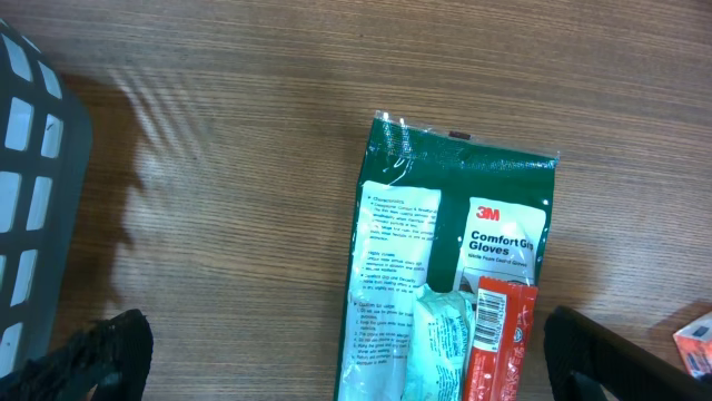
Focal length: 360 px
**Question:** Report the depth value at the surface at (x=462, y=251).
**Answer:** 0.24 m

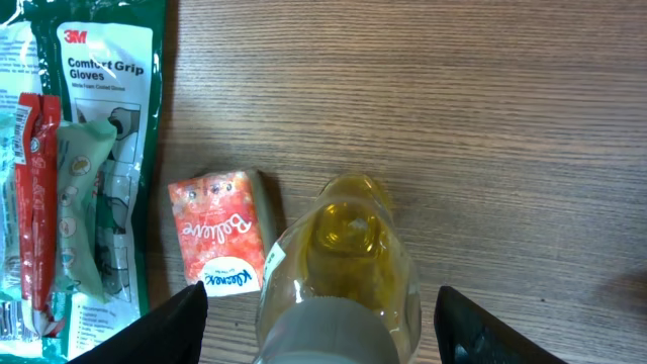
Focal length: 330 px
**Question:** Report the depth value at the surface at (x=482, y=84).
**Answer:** 0.19 m

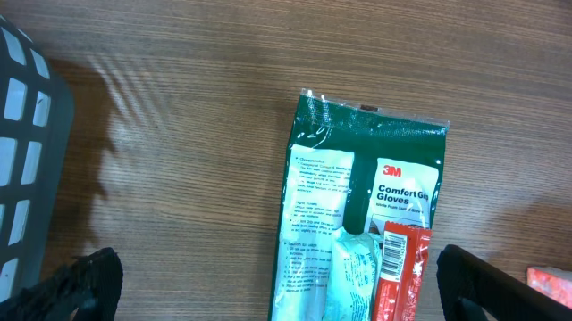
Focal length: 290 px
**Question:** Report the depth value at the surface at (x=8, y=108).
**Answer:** 0.16 m

